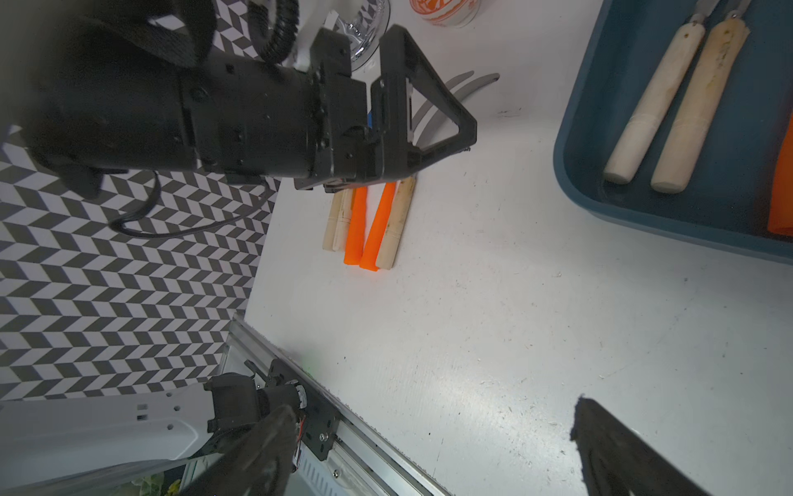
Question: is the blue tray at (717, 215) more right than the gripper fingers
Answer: yes

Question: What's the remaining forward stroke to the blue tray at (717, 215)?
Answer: 14.8 centimetres

